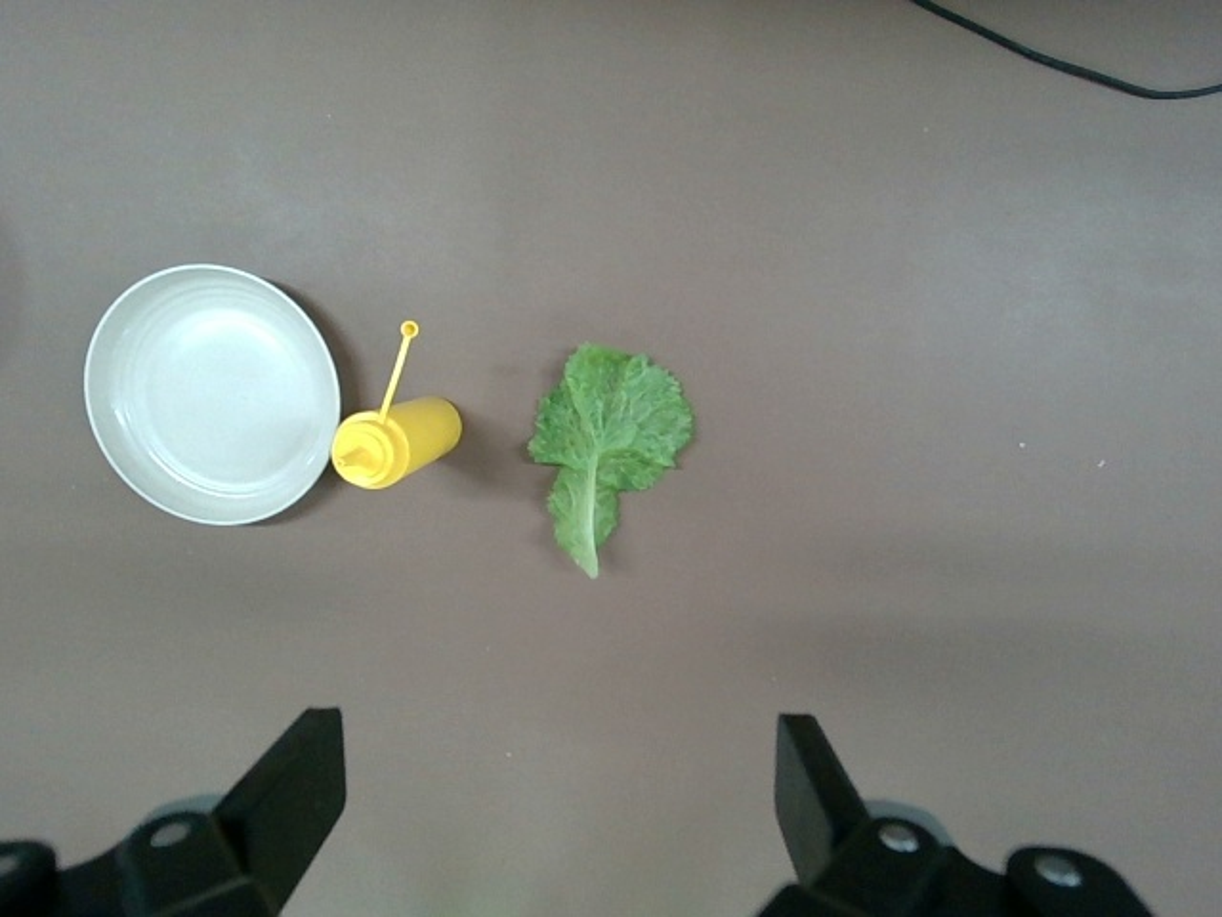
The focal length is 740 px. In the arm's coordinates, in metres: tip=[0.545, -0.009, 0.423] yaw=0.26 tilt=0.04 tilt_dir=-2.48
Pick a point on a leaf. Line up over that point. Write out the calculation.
Leaf: at (613, 425)
Going straight down, the gripper lands at: (615, 470)
Offset right in the picture ≈ -0.001 m
Offset up in the picture ≈ 0.035 m
Picture right, in the arm's axes = (cos(yaw), sin(yaw)) = (cos(0.26), sin(0.26)) = (0.966, 0.257)
Picture up, in the arm's axes = (-sin(yaw), cos(yaw)) = (-0.257, 0.966)
Move = offset right × picture right + offset up × picture up = -0.001 × (0.966, 0.257) + 0.035 × (-0.257, 0.966) = (-0.010, 0.034) m
New position = tip + move = (0.545, -0.009) + (-0.010, 0.034) = (0.535, 0.025) m
Length of the move = √((-0.010)² + 0.034²) = 0.035 m
Lined up to begin with (within 0.02 m)? 0.035 ≥ 0.02, so no
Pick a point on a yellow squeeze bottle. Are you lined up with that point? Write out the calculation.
Yellow squeeze bottle: at (379, 447)
Going straight down, the gripper lands at: (615, 470)
Offset right in the picture ≈ -0.135 m
Offset up in the picture ≈ 0.034 m
Picture right, in the arm's axes = (cos(yaw), sin(yaw)) = (cos(0.26), sin(0.26)) = (0.966, 0.257)
Picture up, in the arm's axes = (-sin(yaw), cos(yaw)) = (-0.257, 0.966)
Move = offset right × picture right + offset up × picture up = -0.135 × (0.966, 0.257) + 0.034 × (-0.257, 0.966) = (-0.139, -0.002) m
New position = tip + move = (0.545, -0.009) + (-0.139, -0.002) = (0.406, -0.011) m
Length of the move = √((-0.139)² + (-0.002)²) = 0.139 m
Lined up (within 0.02 m)? 0.139 ≥ 0.02, so no
